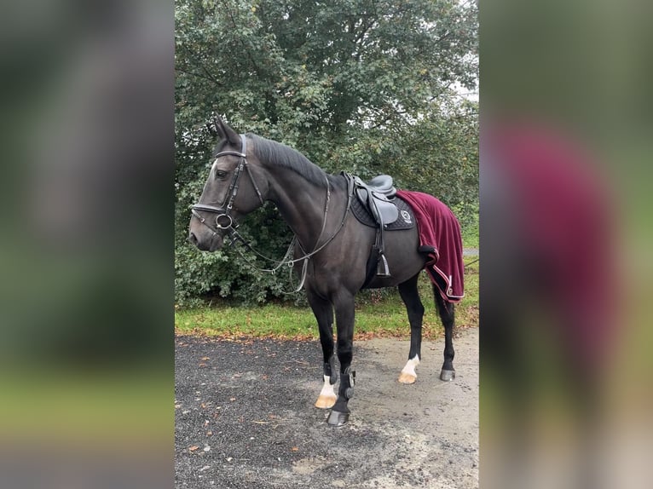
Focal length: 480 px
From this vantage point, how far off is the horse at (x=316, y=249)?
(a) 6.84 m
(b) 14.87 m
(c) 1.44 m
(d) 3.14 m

(d)

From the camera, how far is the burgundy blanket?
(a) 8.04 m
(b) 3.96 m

(b)

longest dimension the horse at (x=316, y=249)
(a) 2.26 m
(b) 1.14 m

(a)

